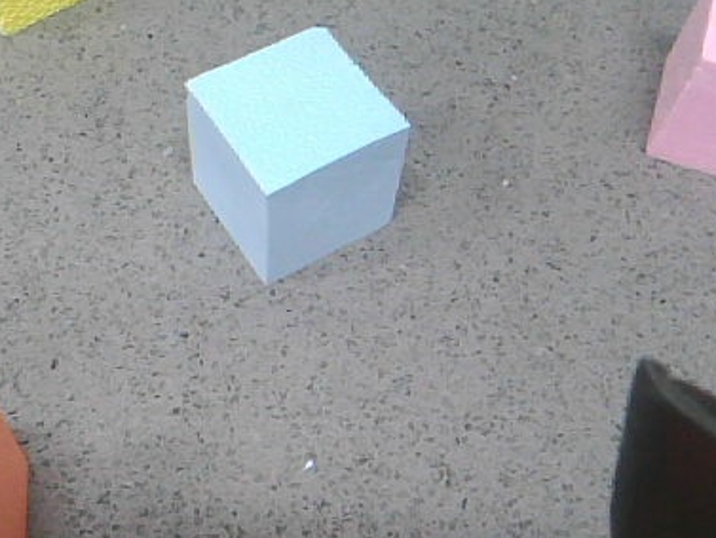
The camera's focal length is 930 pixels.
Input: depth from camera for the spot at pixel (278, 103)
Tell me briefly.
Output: 32.6 centimetres from the camera.
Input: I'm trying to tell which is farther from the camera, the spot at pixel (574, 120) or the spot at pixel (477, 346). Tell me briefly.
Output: the spot at pixel (574, 120)
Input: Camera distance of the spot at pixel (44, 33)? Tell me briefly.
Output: I'd say 41.5 centimetres.
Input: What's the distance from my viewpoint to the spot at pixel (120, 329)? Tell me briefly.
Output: The depth is 34.1 centimetres.
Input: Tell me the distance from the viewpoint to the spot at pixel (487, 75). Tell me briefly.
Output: It's about 42.4 centimetres away.
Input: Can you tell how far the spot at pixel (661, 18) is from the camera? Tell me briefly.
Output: Looks like 45.3 centimetres.
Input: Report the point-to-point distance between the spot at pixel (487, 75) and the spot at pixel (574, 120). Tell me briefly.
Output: Around 4.4 centimetres, point to point.
